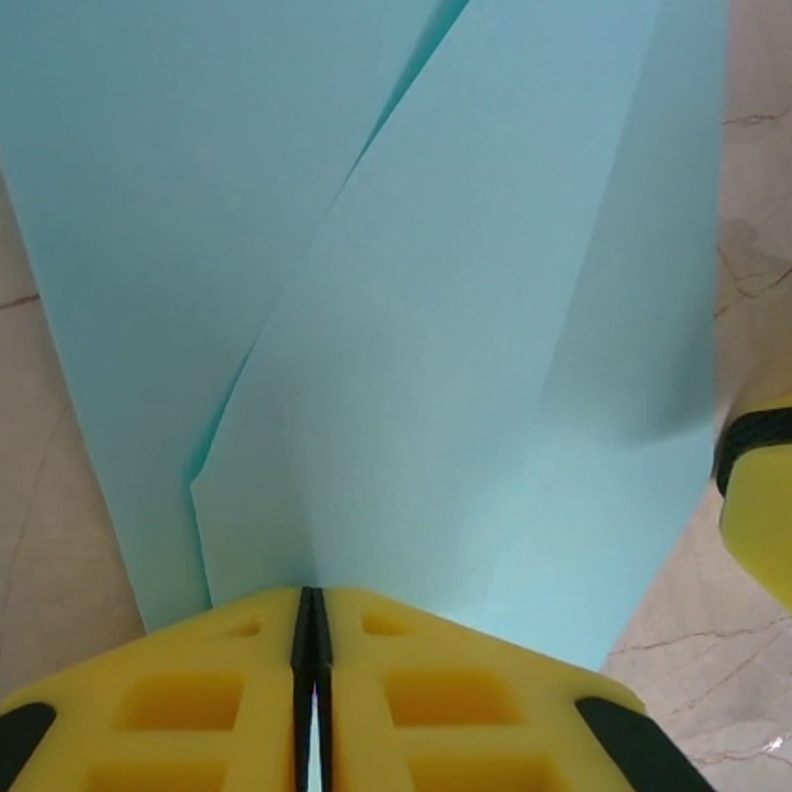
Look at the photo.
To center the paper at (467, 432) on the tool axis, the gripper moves 0.021m right and 0.020m up.
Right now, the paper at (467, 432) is 0.032m from the gripper tips.
